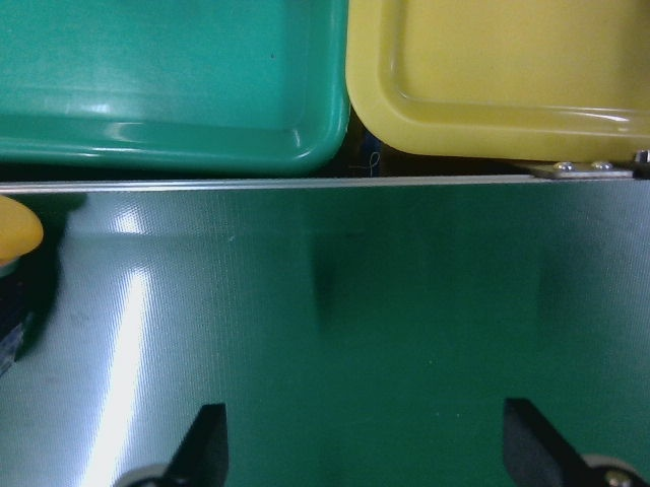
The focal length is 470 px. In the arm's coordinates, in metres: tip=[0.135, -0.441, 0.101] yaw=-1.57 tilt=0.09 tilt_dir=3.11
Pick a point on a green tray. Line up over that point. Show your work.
Green tray: at (204, 85)
Where the gripper would land: (355, 360)
Offset right in the image ≈ -0.070 m
Offset up in the image ≈ 0.120 m
Image right, in the arm's axes = (cos(yaw), sin(yaw)) = (cos(-1.57), sin(-1.57)) = (0.001, -1.000)
Image up, in the arm's axes = (-sin(yaw), cos(yaw)) = (1.000, 0.001)
Move = offset right × image right + offset up × image up = -0.070 × (0.001, -1.000) + 0.120 × (1.000, 0.001) = (0.120, 0.070) m
Goal = tip + move = (0.135, -0.441) + (0.120, 0.070) = (0.255, -0.371) m
Length of the move = √(0.120² + 0.070²) = 0.139 m
Lined up before moving (within 0.02 m)? 0.139 ≥ 0.02, so no
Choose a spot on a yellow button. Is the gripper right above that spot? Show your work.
Yellow button: at (21, 228)
Where the gripper would land: (355, 360)
Offset right in the image ≈ -0.120 m
Offset up in the image ≈ 0.063 m
Image right, in the arm's axes = (cos(yaw), sin(yaw)) = (cos(-1.57), sin(-1.57)) = (0.001, -1.000)
Image up, in the arm's axes = (-sin(yaw), cos(yaw)) = (1.000, 0.001)
Move = offset right × image right + offset up × image up = -0.120 × (0.001, -1.000) + 0.063 × (1.000, 0.001) = (0.063, 0.120) m
Goal = tip + move = (0.135, -0.441) + (0.063, 0.120) = (0.198, -0.321) m
Length of the move = √(0.063² + 0.120²) = 0.136 m
Lined up (within 0.02 m)? 0.136 ≥ 0.02, so no
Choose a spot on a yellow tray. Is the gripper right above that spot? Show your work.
Yellow tray: at (474, 78)
Where the gripper would land: (355, 360)
Offset right in the image ≈ 0.063 m
Offset up in the image ≈ 0.120 m
Image right, in the arm's axes = (cos(yaw), sin(yaw)) = (cos(-1.57), sin(-1.57)) = (0.001, -1.000)
Image up, in the arm's axes = (-sin(yaw), cos(yaw)) = (1.000, 0.001)
Move = offset right × image right + offset up × image up = 0.063 × (0.001, -1.000) + 0.120 × (1.000, 0.001) = (0.120, -0.063) m
Goal = tip + move = (0.135, -0.441) + (0.120, -0.063) = (0.255, -0.504) m
Length of the move = √(0.120² + (-0.063)²) = 0.136 m
Lined up (within 0.02 m)? 0.136 ≥ 0.02, so no
